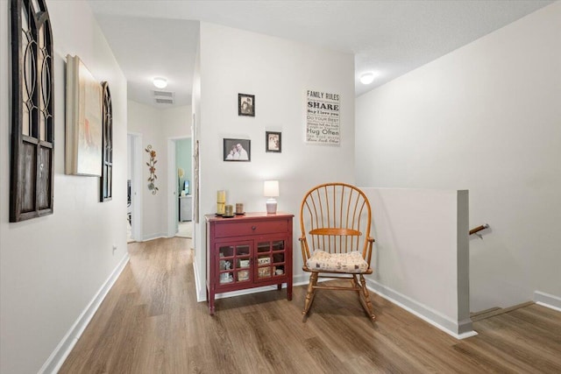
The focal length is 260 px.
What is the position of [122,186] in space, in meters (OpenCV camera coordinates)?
(-2.18, -0.01, 3.60)

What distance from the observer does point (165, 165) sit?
5.33 meters

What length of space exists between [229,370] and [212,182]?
156 cm

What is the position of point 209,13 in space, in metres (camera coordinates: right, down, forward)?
(-0.65, -1.59, 2.40)

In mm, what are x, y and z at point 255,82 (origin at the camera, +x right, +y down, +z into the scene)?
(-261, -1091, 2736)

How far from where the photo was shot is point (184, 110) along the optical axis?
5254 millimetres

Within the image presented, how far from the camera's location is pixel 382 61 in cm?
348

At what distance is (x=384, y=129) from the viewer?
431 centimetres

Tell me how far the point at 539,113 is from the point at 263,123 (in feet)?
8.52

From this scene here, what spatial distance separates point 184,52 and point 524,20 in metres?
3.55

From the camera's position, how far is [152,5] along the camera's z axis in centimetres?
230

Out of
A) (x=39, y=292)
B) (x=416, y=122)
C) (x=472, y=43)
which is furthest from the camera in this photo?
(x=416, y=122)

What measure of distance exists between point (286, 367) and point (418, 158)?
3267 millimetres

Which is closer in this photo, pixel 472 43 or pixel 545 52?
pixel 545 52

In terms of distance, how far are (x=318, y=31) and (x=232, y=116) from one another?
127cm

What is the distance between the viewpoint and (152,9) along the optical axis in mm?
2350

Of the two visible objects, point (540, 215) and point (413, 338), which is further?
point (540, 215)

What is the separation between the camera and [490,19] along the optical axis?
2557 mm

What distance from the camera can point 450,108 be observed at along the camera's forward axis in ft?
10.7

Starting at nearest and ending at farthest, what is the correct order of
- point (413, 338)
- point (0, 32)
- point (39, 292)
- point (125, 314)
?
point (0, 32), point (39, 292), point (413, 338), point (125, 314)

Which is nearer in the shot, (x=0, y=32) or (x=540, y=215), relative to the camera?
(x=0, y=32)

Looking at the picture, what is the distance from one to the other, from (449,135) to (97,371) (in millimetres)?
4027

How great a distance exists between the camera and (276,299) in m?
2.48
